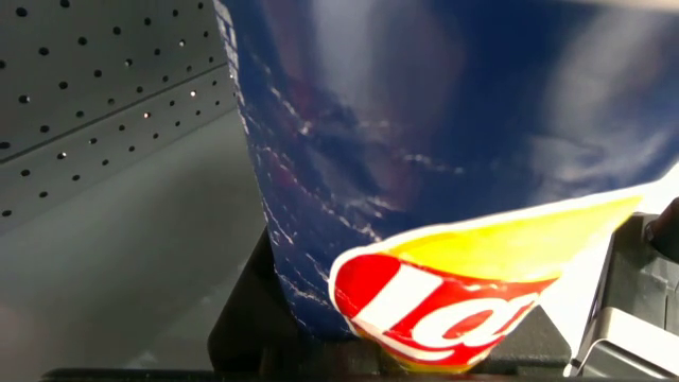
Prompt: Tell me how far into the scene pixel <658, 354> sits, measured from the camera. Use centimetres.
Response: 37.5 centimetres

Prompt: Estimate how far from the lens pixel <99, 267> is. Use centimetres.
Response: 24.9 centimetres

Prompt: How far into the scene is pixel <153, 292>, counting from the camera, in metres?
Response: 0.245 metres

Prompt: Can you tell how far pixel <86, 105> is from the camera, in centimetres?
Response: 26.2 centimetres

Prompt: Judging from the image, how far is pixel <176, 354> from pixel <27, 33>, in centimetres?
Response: 22.2 centimetres

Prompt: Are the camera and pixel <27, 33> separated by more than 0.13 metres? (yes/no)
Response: Yes

